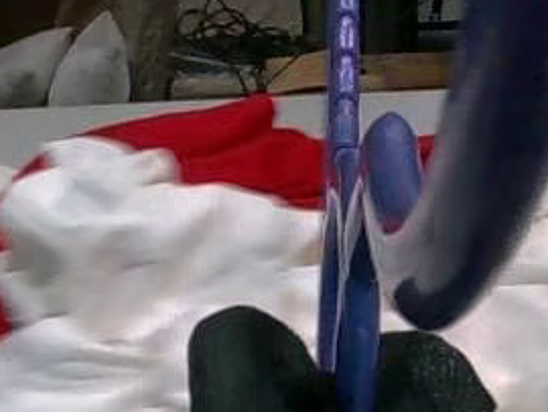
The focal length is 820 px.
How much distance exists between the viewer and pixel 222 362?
0.081 meters

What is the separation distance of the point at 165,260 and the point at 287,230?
0.058 meters

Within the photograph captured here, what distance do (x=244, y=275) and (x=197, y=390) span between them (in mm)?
243

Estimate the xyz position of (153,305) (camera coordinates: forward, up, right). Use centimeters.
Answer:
(31.0, -3.8, -4.6)

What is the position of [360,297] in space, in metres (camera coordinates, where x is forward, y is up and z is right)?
(0.082, -0.009, 0.009)

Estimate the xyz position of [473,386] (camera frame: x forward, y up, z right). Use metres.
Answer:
(0.079, -0.018, 0.019)

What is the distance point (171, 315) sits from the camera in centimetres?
30.6

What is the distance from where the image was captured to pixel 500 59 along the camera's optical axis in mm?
51

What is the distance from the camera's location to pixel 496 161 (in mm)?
55

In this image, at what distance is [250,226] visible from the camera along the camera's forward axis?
1.117 feet

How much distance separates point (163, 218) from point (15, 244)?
0.211 ft

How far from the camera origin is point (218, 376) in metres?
0.079

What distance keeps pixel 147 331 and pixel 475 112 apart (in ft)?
0.852

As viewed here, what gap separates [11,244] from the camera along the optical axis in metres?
0.336

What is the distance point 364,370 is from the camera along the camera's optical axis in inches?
3.14

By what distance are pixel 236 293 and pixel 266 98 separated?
284 mm

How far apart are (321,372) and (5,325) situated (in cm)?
28.7

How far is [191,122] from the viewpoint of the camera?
534mm
